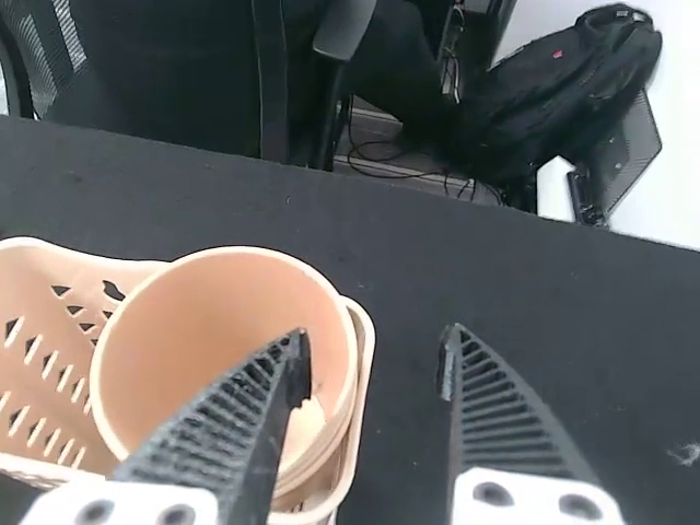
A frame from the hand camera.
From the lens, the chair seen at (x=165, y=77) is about 0.638 metres away.
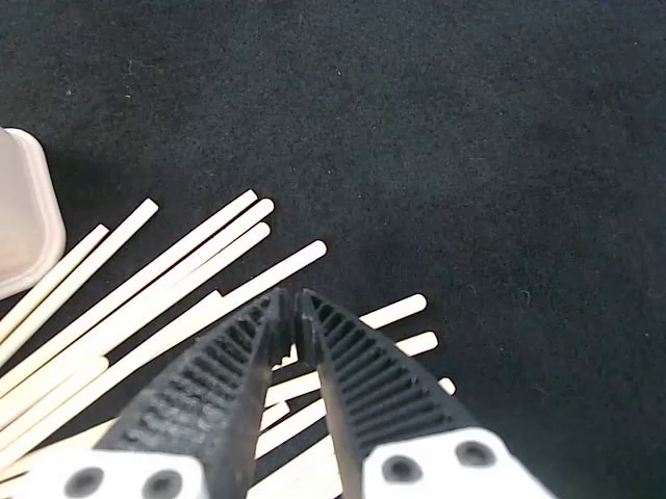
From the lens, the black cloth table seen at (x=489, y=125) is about 0.185 metres away.
